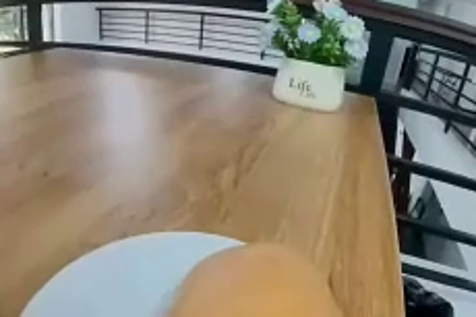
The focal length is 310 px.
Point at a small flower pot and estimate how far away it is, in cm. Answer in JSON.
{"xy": [311, 85], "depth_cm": 49.2}
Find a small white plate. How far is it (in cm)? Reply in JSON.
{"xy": [119, 289], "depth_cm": 15.3}
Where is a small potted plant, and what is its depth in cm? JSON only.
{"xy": [321, 42], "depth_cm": 44.2}
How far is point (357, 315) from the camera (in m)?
0.16
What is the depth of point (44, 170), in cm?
25.7
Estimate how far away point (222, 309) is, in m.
0.09
